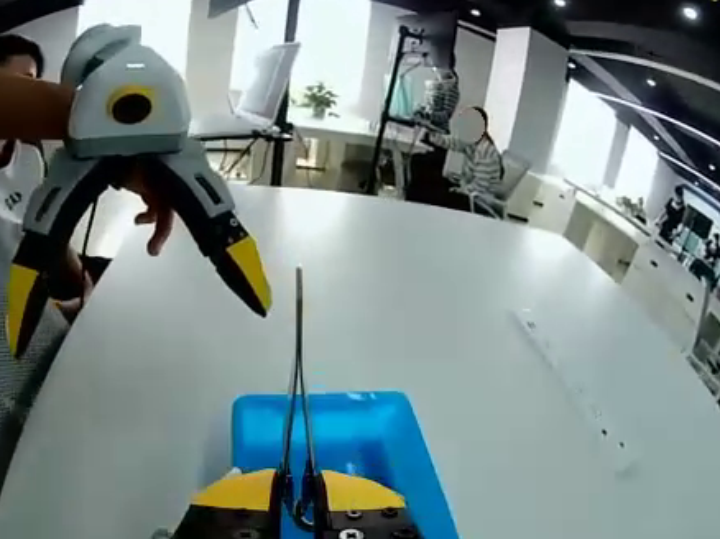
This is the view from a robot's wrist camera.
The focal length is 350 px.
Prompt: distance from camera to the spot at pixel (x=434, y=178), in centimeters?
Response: 241 cm.

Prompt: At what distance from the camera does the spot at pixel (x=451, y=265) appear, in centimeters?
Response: 58 cm.

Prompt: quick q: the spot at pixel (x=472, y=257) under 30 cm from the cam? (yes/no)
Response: No.

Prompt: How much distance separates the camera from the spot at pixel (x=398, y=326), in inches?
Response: 16 in.

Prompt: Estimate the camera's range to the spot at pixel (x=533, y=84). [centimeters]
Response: 344 cm.

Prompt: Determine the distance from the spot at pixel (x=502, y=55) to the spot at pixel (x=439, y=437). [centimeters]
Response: 479 cm.

